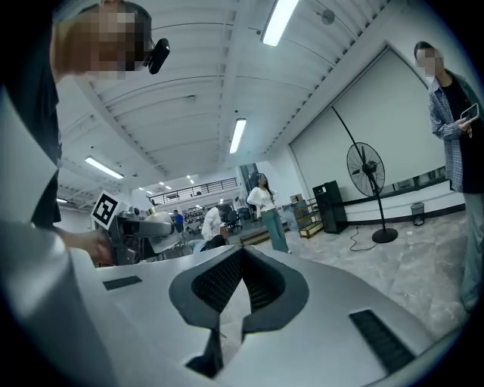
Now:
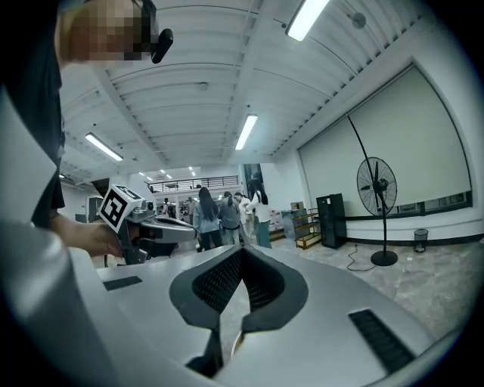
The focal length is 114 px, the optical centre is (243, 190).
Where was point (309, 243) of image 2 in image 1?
[312, 231]
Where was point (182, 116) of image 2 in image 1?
[175, 129]
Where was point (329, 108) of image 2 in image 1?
[313, 101]
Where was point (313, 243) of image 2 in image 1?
[316, 231]
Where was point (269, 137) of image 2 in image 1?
[260, 137]
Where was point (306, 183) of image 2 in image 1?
[302, 175]
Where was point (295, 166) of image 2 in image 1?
[289, 161]
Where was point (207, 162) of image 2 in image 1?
[204, 168]
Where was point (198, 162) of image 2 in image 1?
[195, 169]
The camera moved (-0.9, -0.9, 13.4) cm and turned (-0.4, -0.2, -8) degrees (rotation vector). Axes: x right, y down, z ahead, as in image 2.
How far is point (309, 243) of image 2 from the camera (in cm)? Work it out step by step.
Same point in image 1: (312, 231)
Lens distortion: too large to triangulate
Depth ~ 216.2 cm
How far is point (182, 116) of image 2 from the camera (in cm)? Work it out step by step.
Same point in image 1: (175, 129)
Lens distortion: too large to triangulate
Depth ~ 180.4 cm
